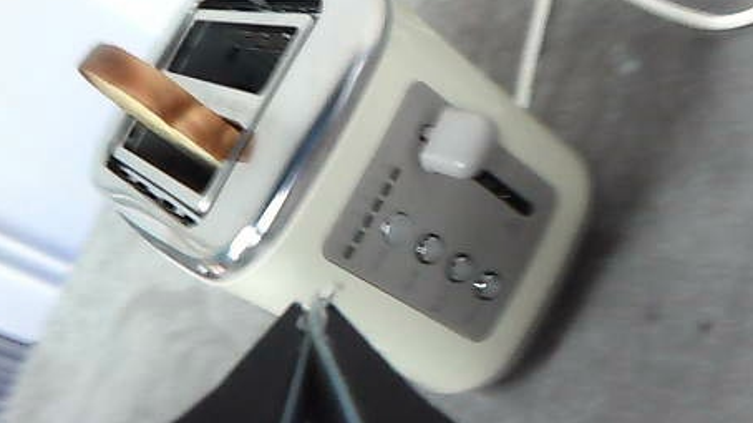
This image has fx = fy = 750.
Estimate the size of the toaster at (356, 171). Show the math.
Real size ≈ 26.6 cm
Endpoints: (160, 57), (554, 286)
Size in pixels = √((554 - 160)² + (286 - 57)²) = 456 px
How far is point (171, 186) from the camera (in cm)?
36.1
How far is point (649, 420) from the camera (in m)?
0.328
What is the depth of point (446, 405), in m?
0.412
